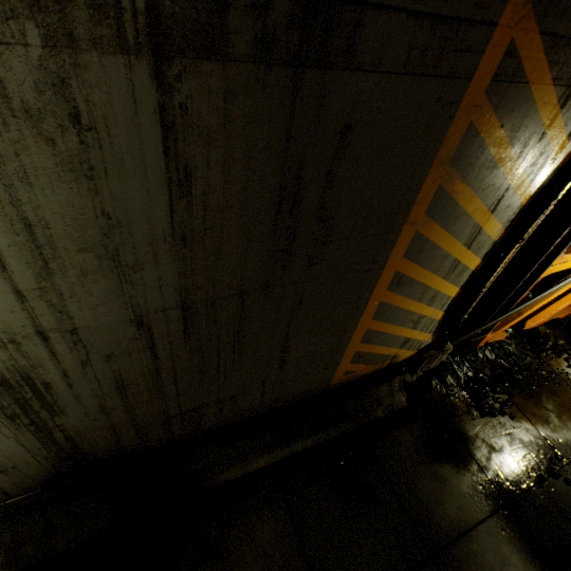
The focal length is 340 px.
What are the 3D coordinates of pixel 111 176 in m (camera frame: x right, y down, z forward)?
(-0.85, -0.54, 1.66)

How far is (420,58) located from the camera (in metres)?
1.83

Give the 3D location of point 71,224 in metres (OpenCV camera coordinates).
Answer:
(-1.10, -0.32, 1.76)

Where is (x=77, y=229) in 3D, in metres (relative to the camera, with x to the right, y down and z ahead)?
(-1.09, -0.29, 1.79)

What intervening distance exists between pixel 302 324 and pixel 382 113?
79.6 inches

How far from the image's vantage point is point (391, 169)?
2.35 metres

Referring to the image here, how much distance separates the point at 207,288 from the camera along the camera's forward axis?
8.15ft

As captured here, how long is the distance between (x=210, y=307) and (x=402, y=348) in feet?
11.0

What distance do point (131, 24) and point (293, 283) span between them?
1966mm

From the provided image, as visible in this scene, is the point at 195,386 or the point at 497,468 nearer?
the point at 195,386

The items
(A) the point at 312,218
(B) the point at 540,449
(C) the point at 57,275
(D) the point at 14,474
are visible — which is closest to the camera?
(C) the point at 57,275

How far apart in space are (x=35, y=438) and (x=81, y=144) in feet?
8.83

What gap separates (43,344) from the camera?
7.43 feet

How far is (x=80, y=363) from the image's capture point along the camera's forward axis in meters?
2.53

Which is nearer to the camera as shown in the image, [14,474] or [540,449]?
[14,474]

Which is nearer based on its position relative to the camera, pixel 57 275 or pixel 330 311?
pixel 57 275

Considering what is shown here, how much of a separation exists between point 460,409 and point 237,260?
17.7 feet

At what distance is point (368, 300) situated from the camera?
356cm

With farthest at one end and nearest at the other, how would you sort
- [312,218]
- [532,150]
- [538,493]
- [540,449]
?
[540,449] > [538,493] > [532,150] > [312,218]

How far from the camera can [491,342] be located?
6.85 m

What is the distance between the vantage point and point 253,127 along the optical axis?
69.0 inches

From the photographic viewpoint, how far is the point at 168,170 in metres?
1.75

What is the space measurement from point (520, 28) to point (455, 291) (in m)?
2.95
